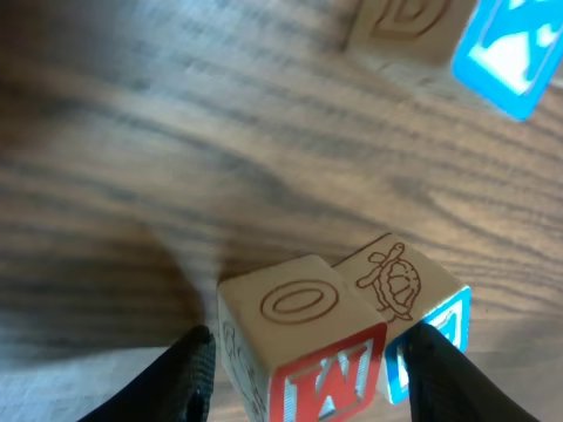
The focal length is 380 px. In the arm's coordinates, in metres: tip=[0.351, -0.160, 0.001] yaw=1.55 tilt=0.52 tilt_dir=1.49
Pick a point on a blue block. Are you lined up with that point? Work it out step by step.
Blue block: pixel (520, 33)
Going straight down, the gripper lands at: (297, 346)
Gap right in the picture ≈ 0.038 m
Gap up in the picture ≈ 0.072 m
Picture right, in the arm's axes = (cos(yaw), sin(yaw)) = (cos(1.55), sin(1.55)) = (0.021, 1.000)
Picture up, in the arm's axes = (-sin(yaw), cos(yaw)) = (-1.000, 0.021)
Move = gap right × picture right + gap up × picture up = 0.038 × (0.021, 1.000) + 0.072 × (-1.000, 0.021) = (-0.071, 0.040) m
Target = tip + move = (0.351, -0.160) + (-0.071, 0.040) = (0.280, -0.120) m
Length of the move = √((-0.071)² + 0.040²) = 0.081 m
Lined up (within 0.02 m)? 0.081 ≥ 0.02, so no
